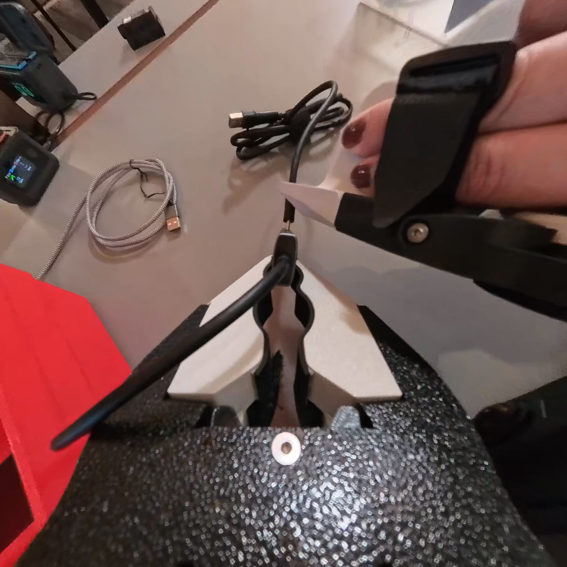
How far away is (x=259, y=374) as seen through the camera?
7.0cm

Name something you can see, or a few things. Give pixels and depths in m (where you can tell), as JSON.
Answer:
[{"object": "black cable", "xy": [299, 144]}, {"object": "worktop", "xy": [199, 76], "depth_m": 0.316}, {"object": "hub", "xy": [286, 245], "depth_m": 0.092}, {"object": "grey cable", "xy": [132, 202]}]

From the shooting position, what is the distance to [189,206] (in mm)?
251

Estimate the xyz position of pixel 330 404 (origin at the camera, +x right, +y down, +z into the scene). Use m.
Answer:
(0.014, 0.035, 0.069)

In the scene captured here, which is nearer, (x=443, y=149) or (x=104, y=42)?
(x=443, y=149)

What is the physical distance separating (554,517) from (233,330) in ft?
0.384

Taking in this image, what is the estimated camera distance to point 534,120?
6.1 centimetres

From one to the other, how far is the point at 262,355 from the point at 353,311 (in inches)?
1.58

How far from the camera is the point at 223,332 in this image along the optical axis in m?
0.083

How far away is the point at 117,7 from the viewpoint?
6.537ft

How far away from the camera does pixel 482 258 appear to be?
0.060 metres

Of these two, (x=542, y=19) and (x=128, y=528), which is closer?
(x=128, y=528)

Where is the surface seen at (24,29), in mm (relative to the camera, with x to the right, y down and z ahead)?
(-333, -327, 306)

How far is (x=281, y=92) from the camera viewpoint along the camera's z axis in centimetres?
27.6

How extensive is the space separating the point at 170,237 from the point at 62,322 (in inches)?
4.42

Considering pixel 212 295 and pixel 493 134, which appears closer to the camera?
pixel 493 134

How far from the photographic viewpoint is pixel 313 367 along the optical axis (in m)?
0.071

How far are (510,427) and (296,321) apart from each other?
130 mm
